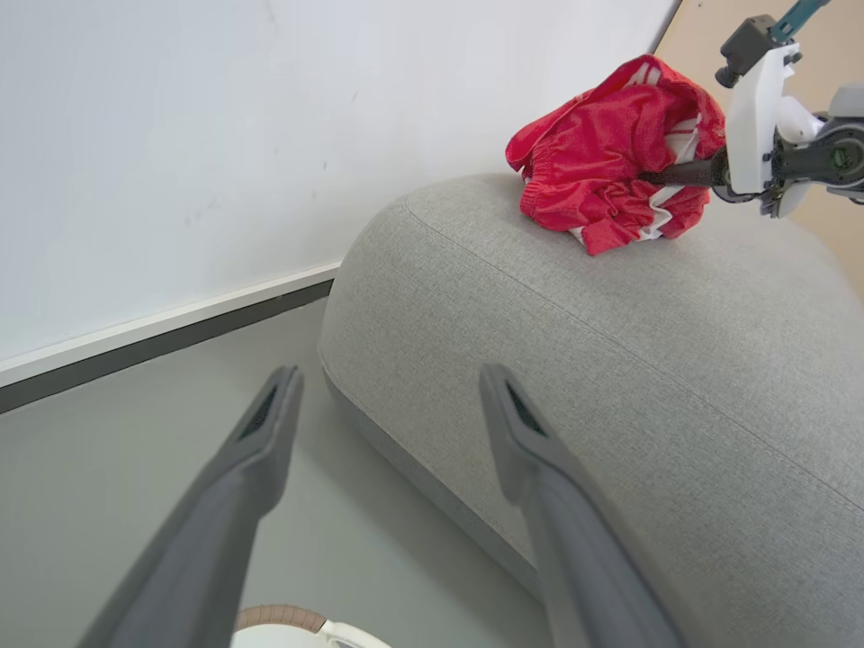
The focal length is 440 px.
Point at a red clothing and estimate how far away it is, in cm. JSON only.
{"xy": [598, 140], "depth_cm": 38.7}
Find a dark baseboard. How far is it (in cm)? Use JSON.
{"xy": [85, 372], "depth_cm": 55.5}
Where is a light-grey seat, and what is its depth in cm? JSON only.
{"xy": [689, 349], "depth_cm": 33.8}
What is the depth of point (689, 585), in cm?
32.3
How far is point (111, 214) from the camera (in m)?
0.47
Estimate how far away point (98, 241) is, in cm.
47.4
